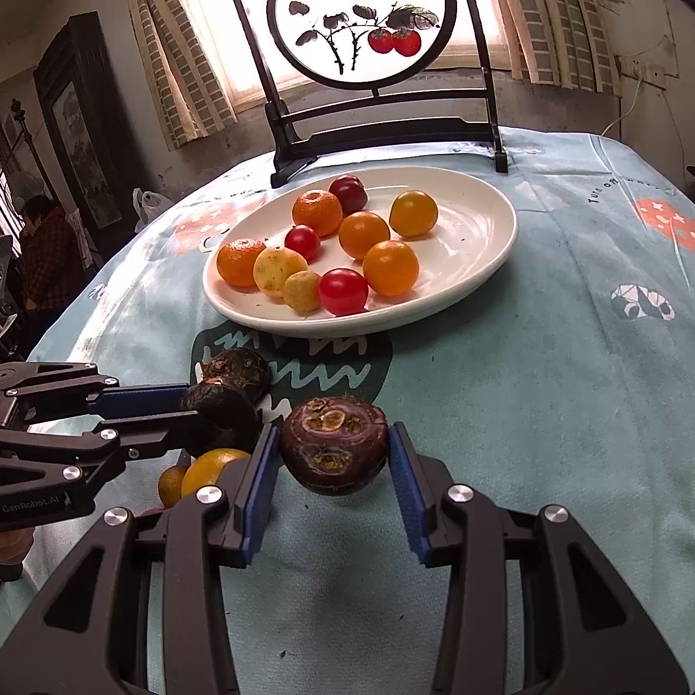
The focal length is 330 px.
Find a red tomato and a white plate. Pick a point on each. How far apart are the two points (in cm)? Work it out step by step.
Red tomato: pixel (341, 290), depth ≈ 19.2 cm
White plate: pixel (472, 237), depth ≈ 23.7 cm
Gap in the image plane ≈ 11.9 cm
Depth gap = 23.7 − 19.2 = 4.5 cm
Distance = √(gap in the image plane² + depth gap²) = √(11.9² + 4.5²) = 12.7 cm
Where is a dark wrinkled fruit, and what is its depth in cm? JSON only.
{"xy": [333, 442], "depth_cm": 11.1}
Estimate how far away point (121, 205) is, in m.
1.27
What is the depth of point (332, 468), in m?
0.11
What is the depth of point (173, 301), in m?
0.30
